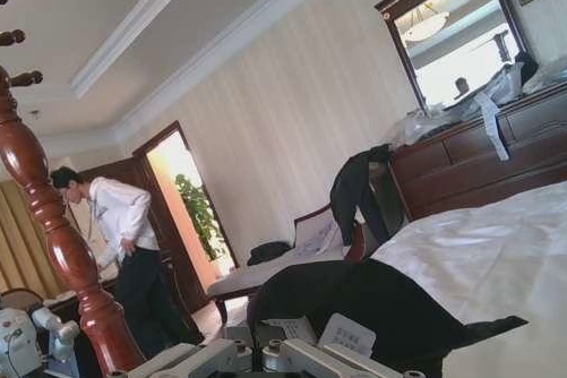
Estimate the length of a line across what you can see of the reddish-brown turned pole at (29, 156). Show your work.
Real size ≈ 7.7 cm
Endpoints: (7, 168), (43, 150)
Apparent size = √((43 − 7)² + (168 − 150)²) = 40 px
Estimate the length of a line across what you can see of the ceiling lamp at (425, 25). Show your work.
Real size ≈ 20.0 cm
Endpoints: (410, 19), (438, 31)
Apparent size = √((438 − 410)² + (31 − 19)²) = 30 px
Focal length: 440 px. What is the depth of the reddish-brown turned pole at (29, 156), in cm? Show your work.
Depth = focal length × real size / apparent size = 440 × 7.7 / 40 = 84.7 cm
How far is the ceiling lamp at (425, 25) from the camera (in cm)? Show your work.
Depth = focal length × real size / apparent size = 440 × 20.0 / 30 = 293.3 cm
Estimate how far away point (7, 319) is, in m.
2.503
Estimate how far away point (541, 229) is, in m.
0.954
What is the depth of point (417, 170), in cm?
293.3
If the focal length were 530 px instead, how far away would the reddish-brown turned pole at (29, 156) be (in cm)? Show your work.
Depth = focal length × real size / apparent size = 530 × 7.7 / 40 = 102.0 cm
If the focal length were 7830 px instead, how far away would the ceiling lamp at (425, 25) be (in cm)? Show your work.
Depth = focal length × real size / apparent size = 7830 × 20.0 / 30 = 5220.0 cm
